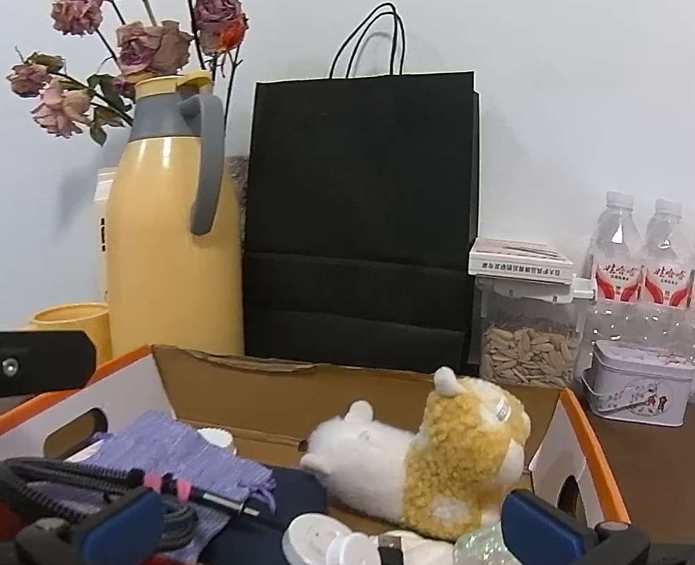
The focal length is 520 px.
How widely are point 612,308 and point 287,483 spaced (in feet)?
1.377

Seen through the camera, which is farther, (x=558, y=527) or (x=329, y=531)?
(x=329, y=531)

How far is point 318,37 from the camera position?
639 mm

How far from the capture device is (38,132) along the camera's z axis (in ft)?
2.683

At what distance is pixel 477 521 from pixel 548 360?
10.43 inches

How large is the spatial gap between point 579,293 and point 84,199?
760 millimetres

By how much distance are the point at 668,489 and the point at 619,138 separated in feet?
1.325

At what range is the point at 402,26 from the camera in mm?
595

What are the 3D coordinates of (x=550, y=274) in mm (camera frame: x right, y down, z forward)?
(184, -11, 449)

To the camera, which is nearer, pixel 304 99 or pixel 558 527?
pixel 558 527

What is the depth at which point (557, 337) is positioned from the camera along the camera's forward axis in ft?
1.556

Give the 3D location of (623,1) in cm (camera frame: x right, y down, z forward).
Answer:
(33.8, -36.5, 51.3)

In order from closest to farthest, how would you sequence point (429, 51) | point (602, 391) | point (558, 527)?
point (558, 527) < point (602, 391) < point (429, 51)

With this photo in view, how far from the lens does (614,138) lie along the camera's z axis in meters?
0.547

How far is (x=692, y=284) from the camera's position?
1.630 feet

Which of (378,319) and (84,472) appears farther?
(378,319)

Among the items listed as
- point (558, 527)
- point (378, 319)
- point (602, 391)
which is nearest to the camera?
point (558, 527)

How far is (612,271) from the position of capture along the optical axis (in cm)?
52.1

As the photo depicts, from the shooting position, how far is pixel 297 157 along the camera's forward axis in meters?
0.564

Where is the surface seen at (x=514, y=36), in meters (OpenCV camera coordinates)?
(0.202, -0.308, 0.566)

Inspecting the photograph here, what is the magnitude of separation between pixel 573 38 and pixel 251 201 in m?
0.437

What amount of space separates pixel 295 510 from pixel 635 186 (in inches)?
20.83

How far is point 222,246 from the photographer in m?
0.481
